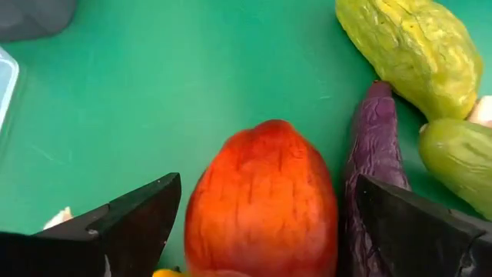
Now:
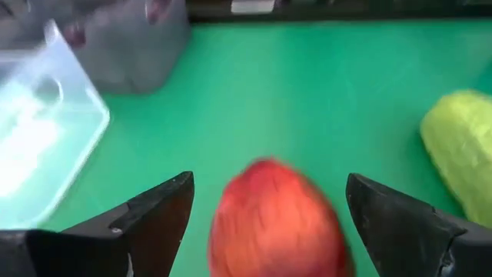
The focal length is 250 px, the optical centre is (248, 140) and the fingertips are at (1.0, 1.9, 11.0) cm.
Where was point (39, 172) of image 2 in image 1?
out of view
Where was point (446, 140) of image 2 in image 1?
[355, 7]
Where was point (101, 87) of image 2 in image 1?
out of view
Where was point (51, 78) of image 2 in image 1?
out of view
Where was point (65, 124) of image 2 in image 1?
out of view
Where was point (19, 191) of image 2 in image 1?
out of view
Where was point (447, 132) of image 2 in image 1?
[354, 3]
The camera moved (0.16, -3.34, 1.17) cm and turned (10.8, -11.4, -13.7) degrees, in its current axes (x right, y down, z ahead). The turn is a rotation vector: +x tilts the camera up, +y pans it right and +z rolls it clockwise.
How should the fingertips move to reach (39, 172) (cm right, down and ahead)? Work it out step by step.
Match in image 1: out of view, so can't triangulate
Depth by eye ≈ 16.7 cm
Right of the camera ≈ -14.2 cm
Down from the camera ≈ 2.2 cm
Offset = (right, down, depth) − fingertips = (-14.2, 2.2, 16.7) − (1.0, 1.9, 11.0) = (-15.2, 0.3, 5.7) cm
Is that point where the fingertips would close? no
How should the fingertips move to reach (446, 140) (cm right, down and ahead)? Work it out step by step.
Match in image 1: (355, 7)
Lens distortion: small
Corrected for the turn = (355, 7) rotated by (-10.8, 11.4, 13.7) degrees = (435, 86)
Parallax in y = 86 − 140 = -54 px
Pixels from centre = 86 − 140 = -54 px
Depth = (focal length × move down − pixels from centre × move ahead) / parallax = (250 × (-3.34) − (-54) × 1.17) / (-54) = (-835 − (-63.18)) / (-54) = -771.82 / (-54) = 14.3 cm
Right of the camera ≈ 11.5 cm
Down from the camera ≈ 0.0 cm
Offset = (right, down, depth) − fingertips = (11.5, 0.0, 14.3) − (1.0, 1.9, 11.0) = (10.5, -1.9, 3.3) cm
Is that point where the fingertips would close? no
